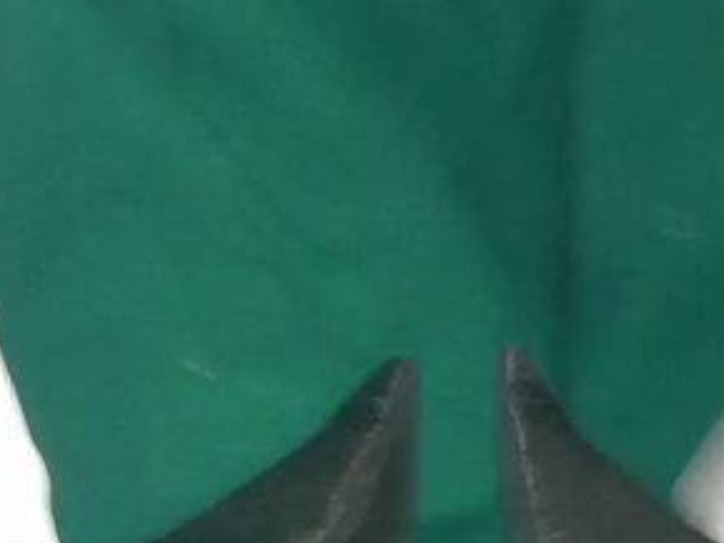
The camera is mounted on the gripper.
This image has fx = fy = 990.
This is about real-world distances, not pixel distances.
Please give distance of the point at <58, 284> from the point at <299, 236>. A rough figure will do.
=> around 102 mm
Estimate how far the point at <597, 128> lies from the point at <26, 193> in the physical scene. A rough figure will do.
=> around 196 mm
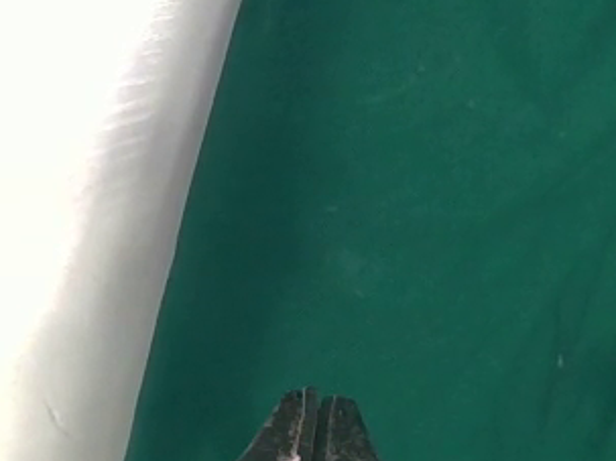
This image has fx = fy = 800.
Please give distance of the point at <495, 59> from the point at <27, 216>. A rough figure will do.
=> around 133 mm
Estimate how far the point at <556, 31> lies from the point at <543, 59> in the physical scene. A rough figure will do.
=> around 9 mm
